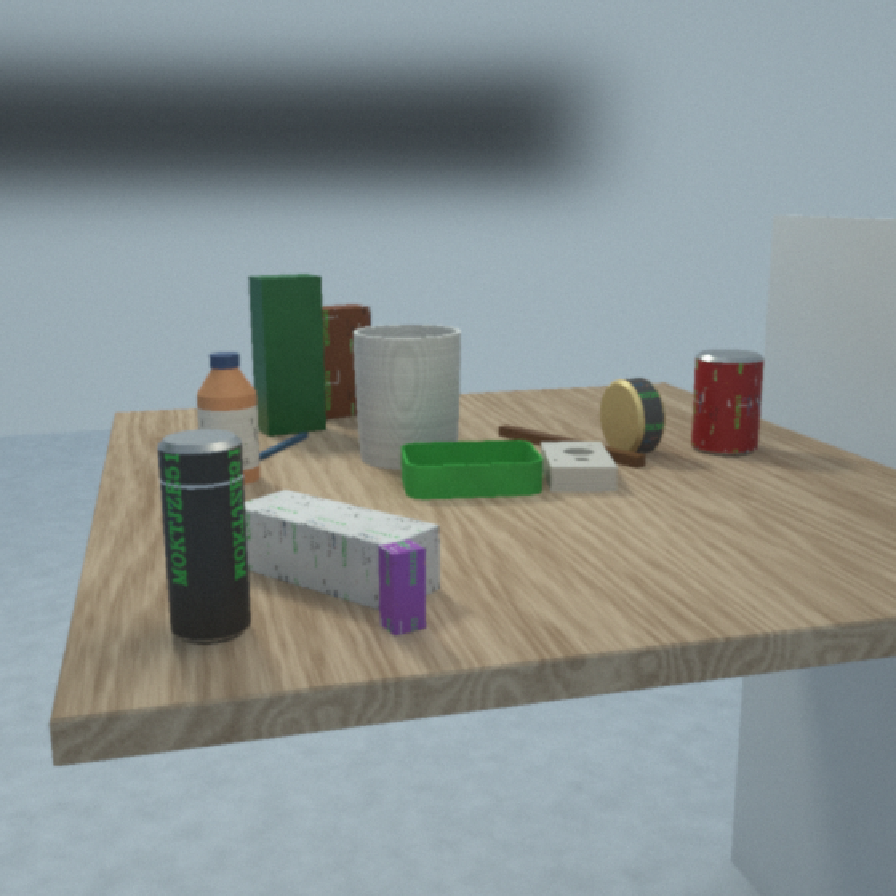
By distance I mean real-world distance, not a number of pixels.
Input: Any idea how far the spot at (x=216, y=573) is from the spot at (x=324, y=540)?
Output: Roughly 10.7 cm
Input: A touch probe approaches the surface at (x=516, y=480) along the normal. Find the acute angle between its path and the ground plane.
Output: Roughly 0°
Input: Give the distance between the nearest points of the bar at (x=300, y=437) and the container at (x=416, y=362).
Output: Roughly 9.6 cm
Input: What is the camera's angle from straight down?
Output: Roughly 76°
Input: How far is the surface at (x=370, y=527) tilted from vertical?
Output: Roughly 90°
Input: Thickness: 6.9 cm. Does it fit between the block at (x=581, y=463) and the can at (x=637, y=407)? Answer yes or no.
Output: No
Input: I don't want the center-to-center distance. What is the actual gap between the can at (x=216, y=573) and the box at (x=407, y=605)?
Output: Roughly 8.7 cm
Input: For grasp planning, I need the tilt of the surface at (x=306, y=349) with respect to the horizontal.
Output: Roughly 90°
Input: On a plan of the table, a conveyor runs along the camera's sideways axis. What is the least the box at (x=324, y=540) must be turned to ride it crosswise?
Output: Roughly 53°
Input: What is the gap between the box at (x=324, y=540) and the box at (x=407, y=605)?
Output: Roughly 1.5 cm
